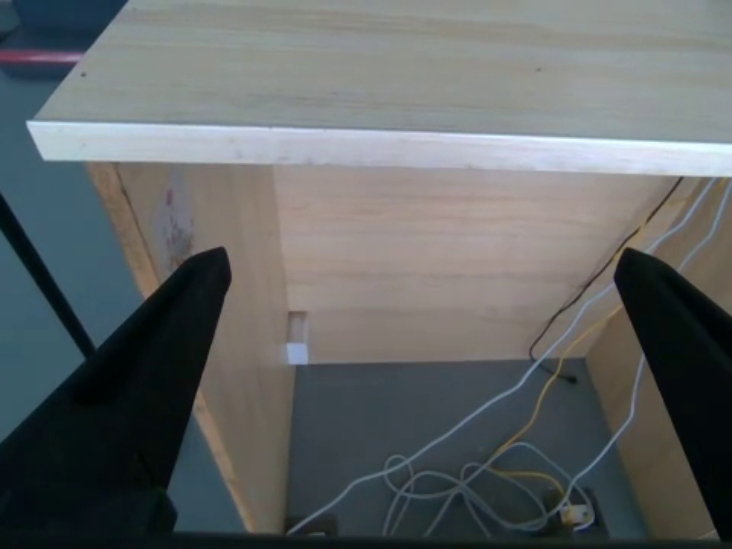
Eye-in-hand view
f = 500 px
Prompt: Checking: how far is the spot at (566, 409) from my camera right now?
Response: roughly 114.4 centimetres

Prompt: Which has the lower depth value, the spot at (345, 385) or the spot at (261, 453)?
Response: the spot at (261, 453)

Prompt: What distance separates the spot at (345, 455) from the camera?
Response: roughly 106.2 centimetres

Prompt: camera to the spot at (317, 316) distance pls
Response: roughly 106.2 centimetres

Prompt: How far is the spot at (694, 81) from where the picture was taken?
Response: roughly 25.5 centimetres

